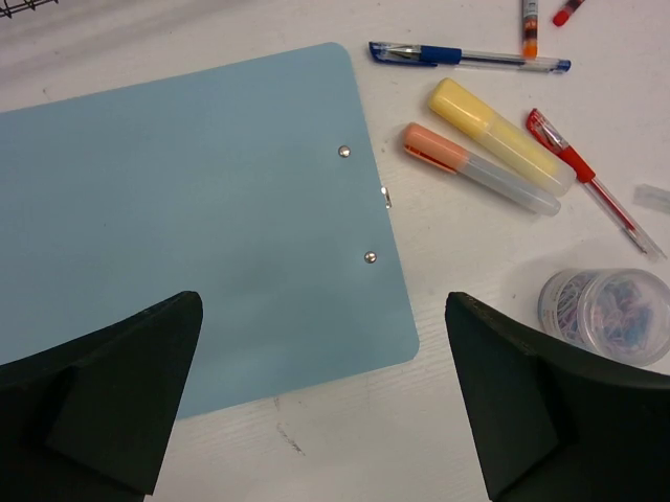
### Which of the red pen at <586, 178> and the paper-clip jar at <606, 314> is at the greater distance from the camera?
Looks like the red pen.

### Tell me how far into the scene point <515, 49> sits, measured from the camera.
Roughly 29.7 cm.

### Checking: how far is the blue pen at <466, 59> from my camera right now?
Depth: 29.1 cm.

